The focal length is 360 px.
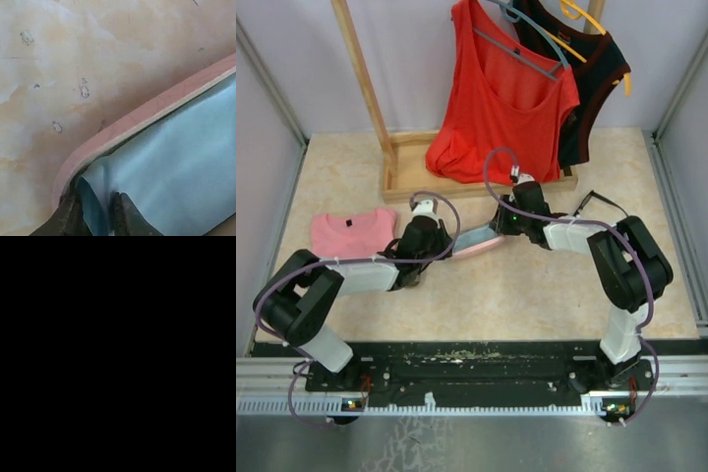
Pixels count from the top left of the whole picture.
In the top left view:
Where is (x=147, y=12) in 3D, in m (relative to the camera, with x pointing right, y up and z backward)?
(0.016, 0.059, -0.210)

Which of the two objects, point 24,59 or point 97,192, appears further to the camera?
point 24,59

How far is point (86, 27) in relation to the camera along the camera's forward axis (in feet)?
0.635

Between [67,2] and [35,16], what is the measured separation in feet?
0.065

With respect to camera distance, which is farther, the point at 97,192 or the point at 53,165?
the point at 53,165

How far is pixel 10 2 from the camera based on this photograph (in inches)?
7.08

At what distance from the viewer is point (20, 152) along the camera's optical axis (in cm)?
16.9

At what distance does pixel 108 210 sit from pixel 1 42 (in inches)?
3.82

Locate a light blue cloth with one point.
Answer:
(210, 157)

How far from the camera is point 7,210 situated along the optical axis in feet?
0.530

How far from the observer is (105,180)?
0.478ft

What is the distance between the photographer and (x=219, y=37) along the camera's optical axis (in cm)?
22.7

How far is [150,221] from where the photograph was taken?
17.0 cm

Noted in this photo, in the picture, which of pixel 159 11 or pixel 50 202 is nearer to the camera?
pixel 50 202

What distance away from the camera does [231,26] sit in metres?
0.232

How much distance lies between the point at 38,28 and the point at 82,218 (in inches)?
4.03

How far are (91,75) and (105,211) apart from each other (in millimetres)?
77

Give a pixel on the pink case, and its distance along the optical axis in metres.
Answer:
[164, 102], 0.168 metres

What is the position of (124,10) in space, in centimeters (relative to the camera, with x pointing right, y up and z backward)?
(0.3, 5.9, -20.4)
